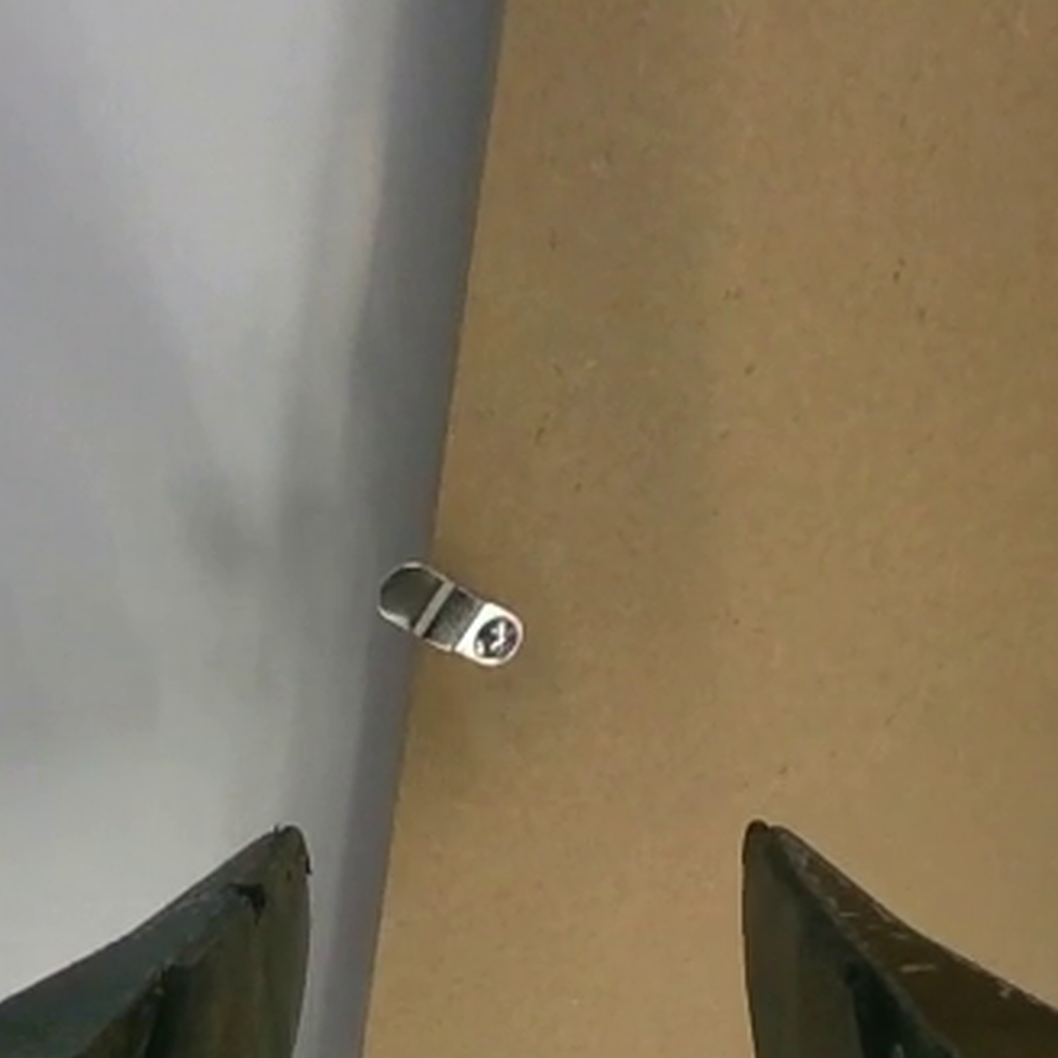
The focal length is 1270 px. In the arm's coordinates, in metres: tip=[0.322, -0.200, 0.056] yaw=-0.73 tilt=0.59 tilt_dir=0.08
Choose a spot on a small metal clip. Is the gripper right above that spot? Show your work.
Small metal clip: at (430, 604)
Where the gripper would land: (442, 759)
Gap right in the image ≈ -0.002 m
Gap up in the image ≈ 0.023 m
Image right, in the arm's axes = (cos(yaw), sin(yaw)) = (cos(-0.73), sin(-0.73)) = (0.745, -0.667)
Image up, in the arm's axes = (-sin(yaw), cos(yaw)) = (0.667, 0.745)
Move = gap right × image right + gap up × image up = -0.002 × (0.745, -0.667) + 0.023 × (0.667, 0.745) = (0.014, 0.018) m
New position = tip + move = (0.322, -0.200) + (0.014, 0.018) = (0.336, -0.182) m
Distance to move = √(0.014² + 0.018²) = 0.023 m
Lined up (within 0.02 m)? 0.023 ≥ 0.02, so no
